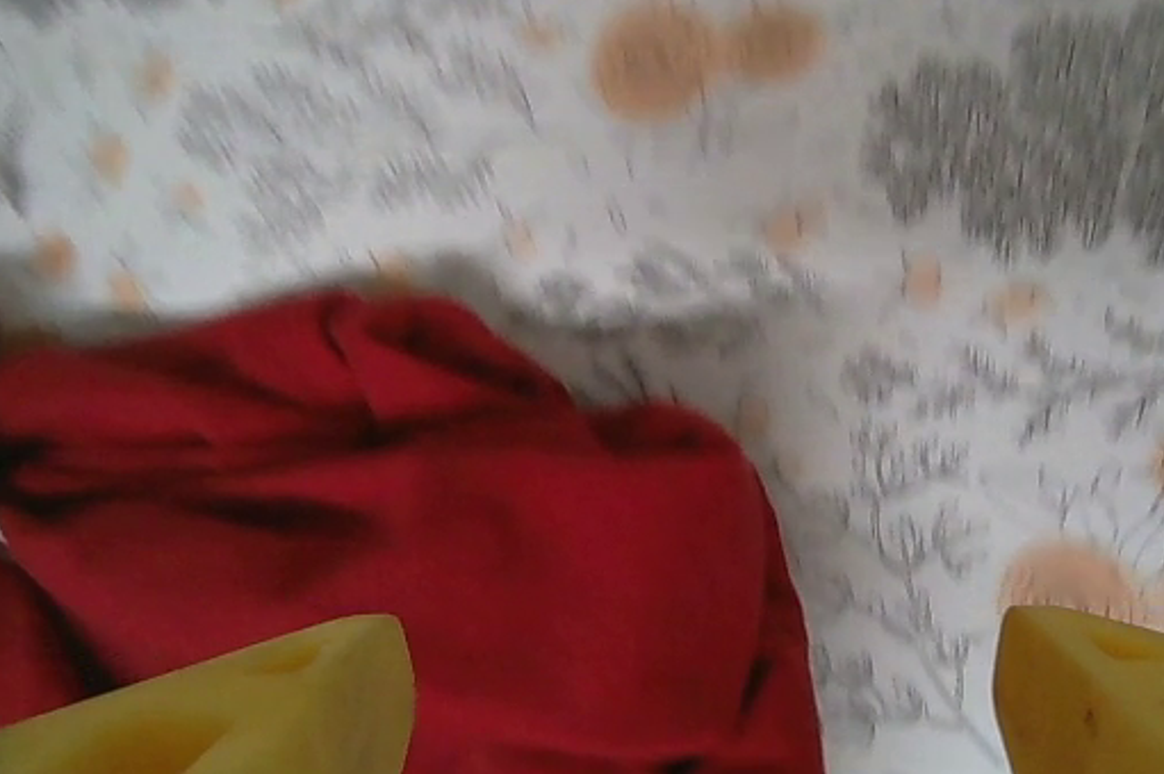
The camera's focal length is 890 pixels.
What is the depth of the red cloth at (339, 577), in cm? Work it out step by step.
Physical size ≈ 19.7 cm
Edge pixels: (33, 577), (787, 577)
Size in the image = 787 − 33 = 754 px
Depth = focal length × physical size / size in the image = 890 × 19.7 / 754 = 23.3 cm
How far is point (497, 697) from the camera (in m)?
0.18
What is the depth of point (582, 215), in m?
0.30
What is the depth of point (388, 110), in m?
0.32
